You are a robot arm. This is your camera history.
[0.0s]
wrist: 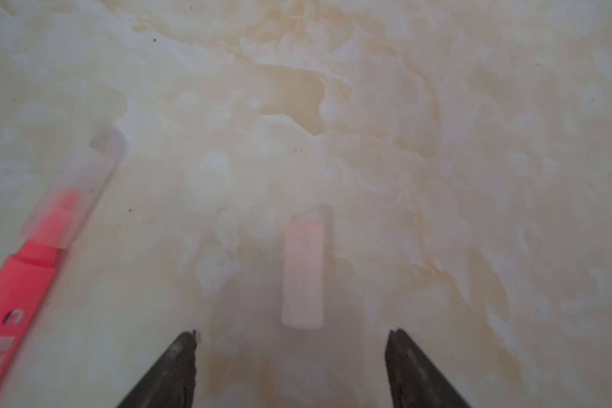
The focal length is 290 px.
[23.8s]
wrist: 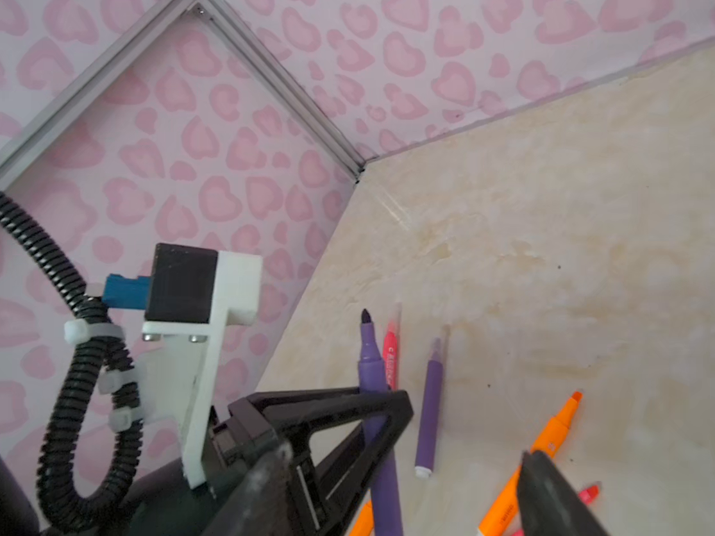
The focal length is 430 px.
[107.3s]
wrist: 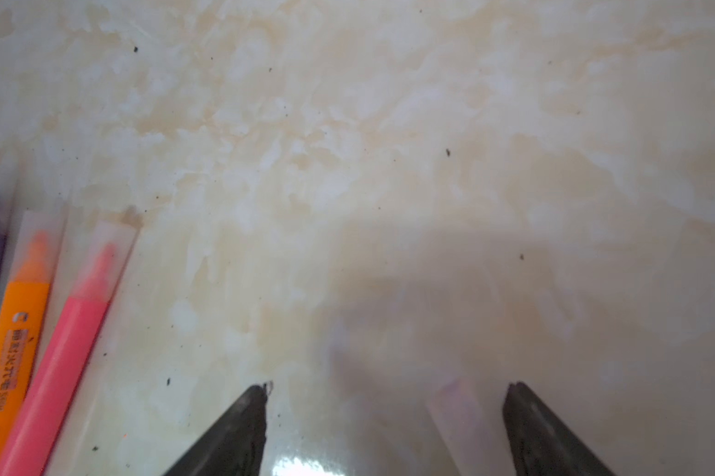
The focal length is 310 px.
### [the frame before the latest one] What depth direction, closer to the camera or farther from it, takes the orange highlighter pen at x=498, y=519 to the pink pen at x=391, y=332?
farther

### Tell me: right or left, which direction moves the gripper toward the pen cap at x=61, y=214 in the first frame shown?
left

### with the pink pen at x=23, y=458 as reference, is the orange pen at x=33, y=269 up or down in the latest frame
up

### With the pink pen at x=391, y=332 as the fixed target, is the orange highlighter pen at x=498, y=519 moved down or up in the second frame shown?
up

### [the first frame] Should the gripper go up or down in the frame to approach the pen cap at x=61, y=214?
up

